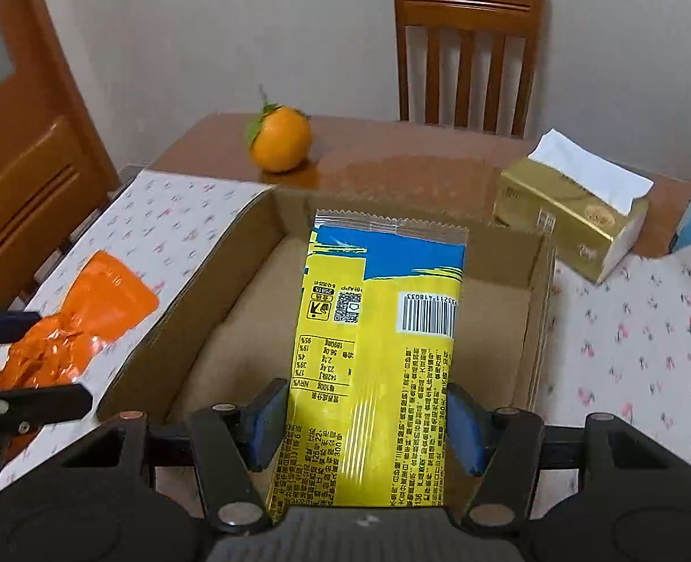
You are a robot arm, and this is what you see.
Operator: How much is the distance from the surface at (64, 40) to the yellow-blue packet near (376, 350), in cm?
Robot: 213.4
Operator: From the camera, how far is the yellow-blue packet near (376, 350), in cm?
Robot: 14.2
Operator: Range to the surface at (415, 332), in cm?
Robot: 14.4
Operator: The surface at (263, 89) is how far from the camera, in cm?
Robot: 136.2
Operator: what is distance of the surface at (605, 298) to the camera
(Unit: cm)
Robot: 33.9
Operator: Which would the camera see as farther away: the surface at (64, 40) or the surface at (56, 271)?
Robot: surface at (64, 40)
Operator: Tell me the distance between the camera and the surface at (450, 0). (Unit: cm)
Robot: 86.7
